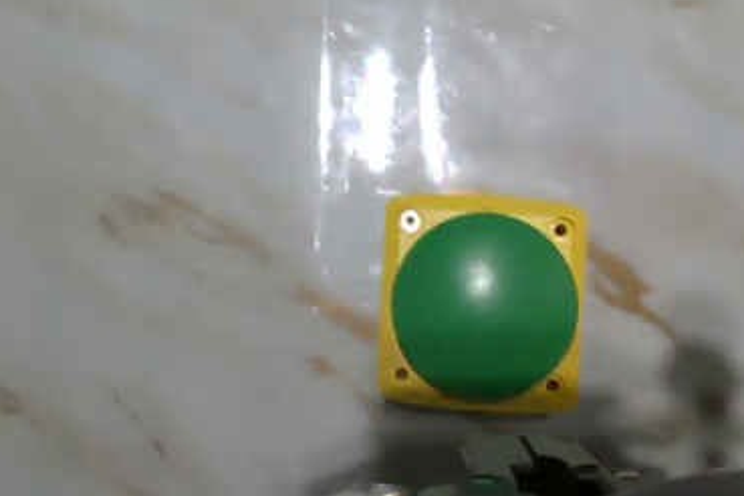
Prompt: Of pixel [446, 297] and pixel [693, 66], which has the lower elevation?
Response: pixel [693, 66]

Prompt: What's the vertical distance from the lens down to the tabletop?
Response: 38.2 cm

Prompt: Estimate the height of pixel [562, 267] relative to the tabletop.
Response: 8.3 cm

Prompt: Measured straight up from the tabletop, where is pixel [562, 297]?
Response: 8.4 cm

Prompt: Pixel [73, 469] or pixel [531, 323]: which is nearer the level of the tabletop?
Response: pixel [73, 469]

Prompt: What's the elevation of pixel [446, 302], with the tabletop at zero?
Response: 8.4 cm

